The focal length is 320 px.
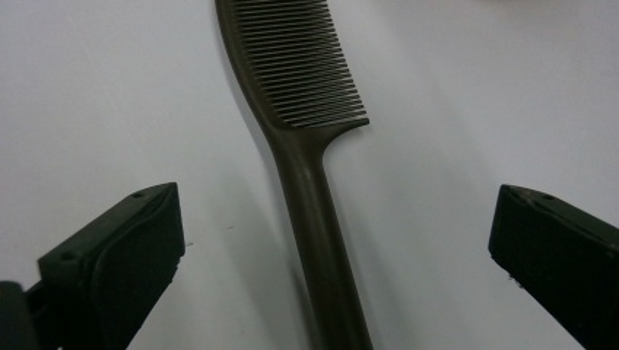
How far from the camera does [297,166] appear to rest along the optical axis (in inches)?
4.95

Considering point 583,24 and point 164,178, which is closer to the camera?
point 164,178

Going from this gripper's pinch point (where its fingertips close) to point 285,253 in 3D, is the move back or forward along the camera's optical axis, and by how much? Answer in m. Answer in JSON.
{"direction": "forward", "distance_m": 0.023}

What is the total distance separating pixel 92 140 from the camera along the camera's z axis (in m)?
0.132

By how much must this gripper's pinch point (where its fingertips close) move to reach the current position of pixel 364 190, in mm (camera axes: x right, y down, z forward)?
(16, 1, 31)

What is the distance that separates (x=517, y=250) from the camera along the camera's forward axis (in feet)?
0.264

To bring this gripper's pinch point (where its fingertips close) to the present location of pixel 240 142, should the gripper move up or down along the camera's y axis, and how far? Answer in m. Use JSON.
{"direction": "up", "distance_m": 0.021}

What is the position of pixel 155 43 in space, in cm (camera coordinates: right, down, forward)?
(-6.9, -5.9, 14.1)

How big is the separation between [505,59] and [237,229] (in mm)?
158

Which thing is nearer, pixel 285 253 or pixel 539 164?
pixel 285 253

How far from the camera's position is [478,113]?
0.156 metres

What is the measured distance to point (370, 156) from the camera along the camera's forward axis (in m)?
0.146

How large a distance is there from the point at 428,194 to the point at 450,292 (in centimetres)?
4.5

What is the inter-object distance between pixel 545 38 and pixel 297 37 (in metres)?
0.132

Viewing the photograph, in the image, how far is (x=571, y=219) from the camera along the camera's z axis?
69mm

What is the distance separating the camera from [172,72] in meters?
0.140

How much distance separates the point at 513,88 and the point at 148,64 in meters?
0.176

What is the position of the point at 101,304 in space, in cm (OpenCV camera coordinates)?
(-3.7, 2.3, 5.6)

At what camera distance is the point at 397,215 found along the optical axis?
0.144 metres

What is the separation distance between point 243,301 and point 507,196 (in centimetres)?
10.4

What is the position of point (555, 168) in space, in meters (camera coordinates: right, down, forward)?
(0.123, -0.003, 0.157)

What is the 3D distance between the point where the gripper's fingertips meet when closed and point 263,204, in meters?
0.038

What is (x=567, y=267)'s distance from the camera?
68 mm

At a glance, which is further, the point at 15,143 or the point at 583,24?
the point at 583,24

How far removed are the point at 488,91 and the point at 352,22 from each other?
7.6 cm
